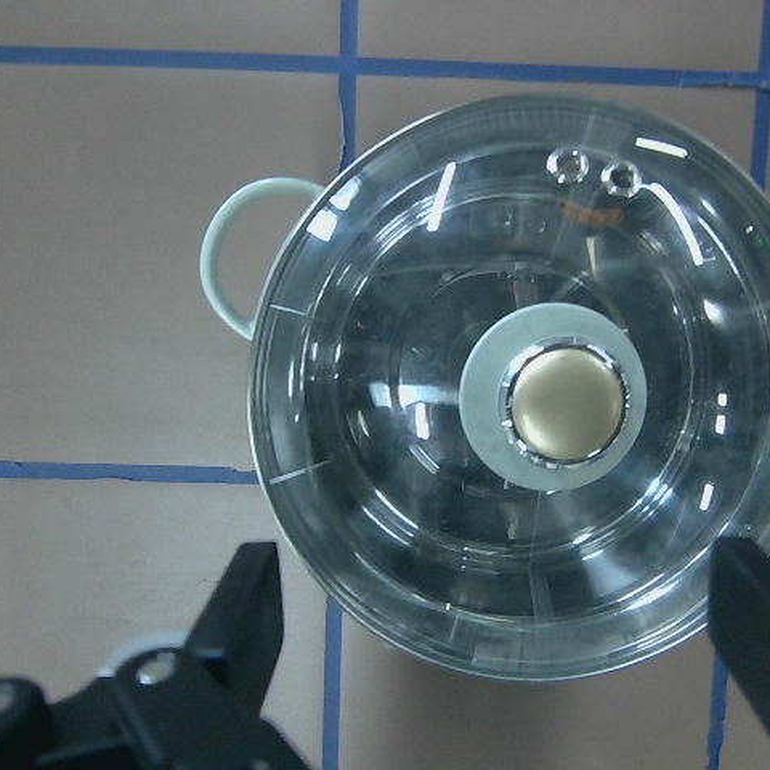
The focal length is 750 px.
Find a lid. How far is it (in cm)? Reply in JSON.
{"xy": [543, 368], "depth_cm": 25.0}
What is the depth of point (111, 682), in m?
0.10
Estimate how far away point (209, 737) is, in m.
0.08
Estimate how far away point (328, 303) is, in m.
0.33
